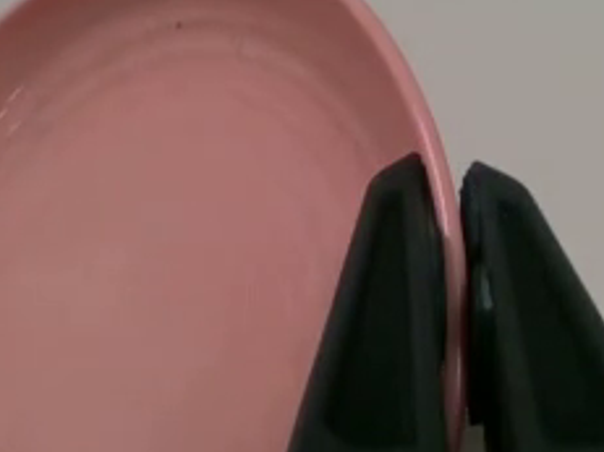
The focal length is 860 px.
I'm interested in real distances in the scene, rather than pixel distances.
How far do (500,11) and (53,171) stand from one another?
0.41 m

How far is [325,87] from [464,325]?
2.19 inches

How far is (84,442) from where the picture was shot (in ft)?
0.53

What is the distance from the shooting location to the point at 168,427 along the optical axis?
15.3 centimetres

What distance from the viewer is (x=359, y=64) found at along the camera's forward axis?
0.13 metres

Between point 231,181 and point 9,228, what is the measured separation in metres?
0.06

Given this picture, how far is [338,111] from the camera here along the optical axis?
140 mm

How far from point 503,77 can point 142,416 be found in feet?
1.20

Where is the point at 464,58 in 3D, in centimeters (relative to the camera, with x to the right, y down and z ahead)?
(9.7, -10.0, 50.3)

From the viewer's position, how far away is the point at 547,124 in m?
0.43

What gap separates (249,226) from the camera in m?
0.15

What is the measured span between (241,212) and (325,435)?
7.9 centimetres

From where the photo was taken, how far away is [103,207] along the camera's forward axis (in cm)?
17.4

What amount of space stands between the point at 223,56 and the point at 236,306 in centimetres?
4.6

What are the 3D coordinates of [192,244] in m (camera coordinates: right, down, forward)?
(-0.020, 0.003, 0.160)

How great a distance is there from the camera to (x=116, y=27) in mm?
174

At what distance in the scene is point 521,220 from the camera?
4.02 inches

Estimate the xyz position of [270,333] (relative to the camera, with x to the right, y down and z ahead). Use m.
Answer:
(-0.005, 0.018, 0.146)
